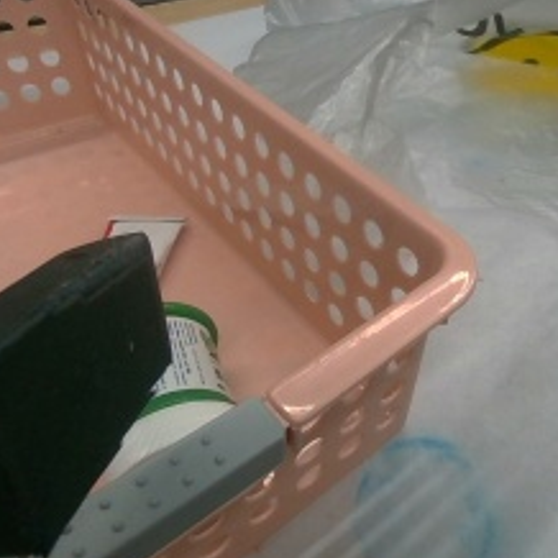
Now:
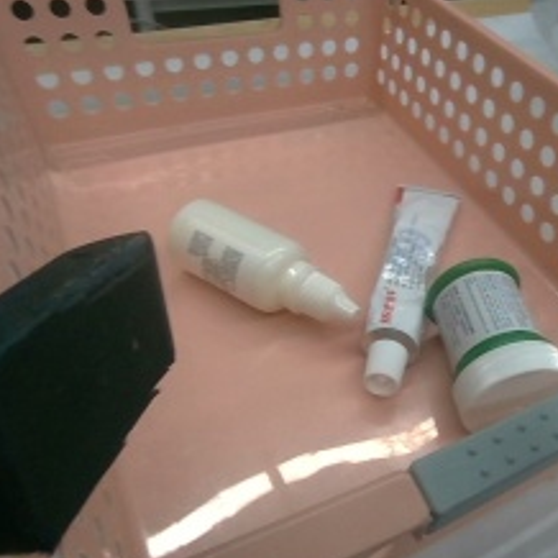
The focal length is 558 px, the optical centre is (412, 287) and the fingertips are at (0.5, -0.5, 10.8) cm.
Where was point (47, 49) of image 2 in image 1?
out of view
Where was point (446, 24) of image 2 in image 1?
[125, 24]
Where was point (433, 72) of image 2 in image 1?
[133, 81]
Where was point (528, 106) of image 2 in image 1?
[211, 110]
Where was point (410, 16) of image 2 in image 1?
[96, 18]
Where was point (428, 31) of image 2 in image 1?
[114, 34]
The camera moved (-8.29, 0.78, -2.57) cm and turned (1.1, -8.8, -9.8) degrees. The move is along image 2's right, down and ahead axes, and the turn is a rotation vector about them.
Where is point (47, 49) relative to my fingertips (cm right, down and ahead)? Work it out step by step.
Match in image 1: out of view, so can't triangulate
Depth ≈ 26.6 cm
Right of the camera ≈ -17.6 cm
Down from the camera ≈ -11.5 cm
Offset = (right, down, depth) − fingertips = (-17.6, -11.5, 26.6) − (0.5, -0.5, 10.8) = (-18.1, -11.0, 15.8) cm
If I closed now, would that point be between the fingertips? no
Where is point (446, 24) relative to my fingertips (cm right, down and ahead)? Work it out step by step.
Match in image 1: (125, 24)
Lens distortion: small
Corrected for the turn = (125, 24) rotated by (-1.1, 8.8, 9.8) degrees = (271, 16)
Parallax in x = 271 − 446 = -175 px
Pixels from centre = 271 − 412 = -141 px
Depth = (focal length × move right − pixels from centre × move ahead) / parallax = (558 × (-8.29) − (-141) × (-2.57)) / (-175) = (-4625.82 − 362.37) / (-175) = -4988.19 / (-175) = 28.5 cm
Right of the camera = (x − centre x) × depth / focal length = (446 − 412) × 28.5 / 558 = 1.7 cm
Down from the camera = (y − centre y) × depth / focal length = (24 − 287) × 28.5 / 558 = -13.4 cm
Offset = (right, down, depth) − fingertips = (1.7, -13.4, 28.5) − (0.5, -0.5, 10.8) = (1.2, -12.9, 17.7) cm
If I closed now, would that point be between the fingertips? no
